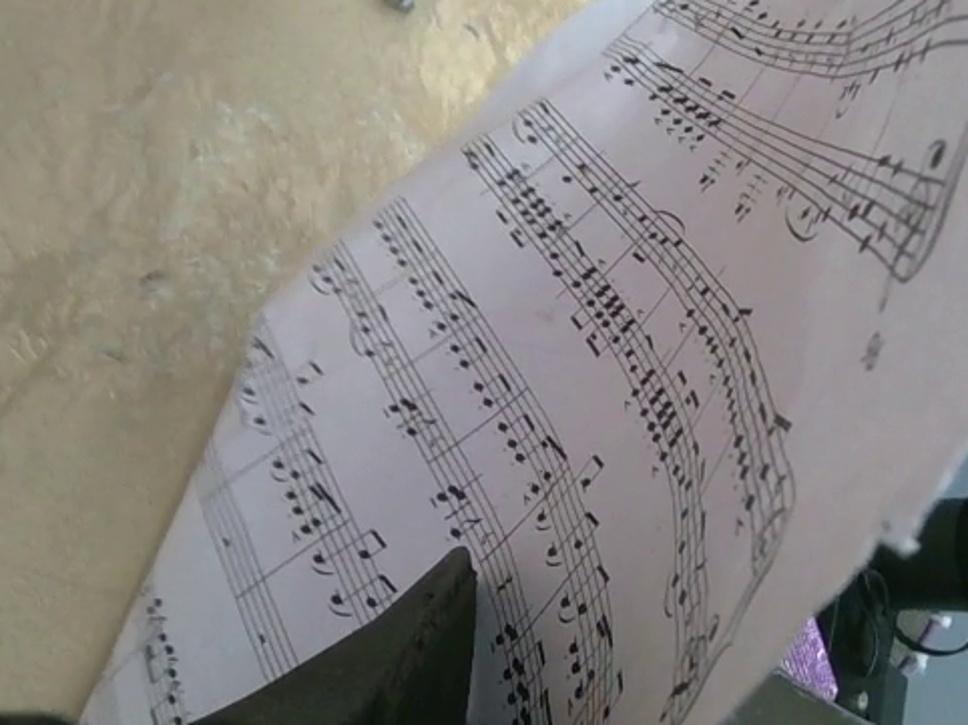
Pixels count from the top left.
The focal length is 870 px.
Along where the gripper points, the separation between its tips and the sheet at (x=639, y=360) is 0.01 m.
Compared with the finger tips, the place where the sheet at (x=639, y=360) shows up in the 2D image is higher.
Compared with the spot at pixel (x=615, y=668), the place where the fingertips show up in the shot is higher.
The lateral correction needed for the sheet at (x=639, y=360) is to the right.
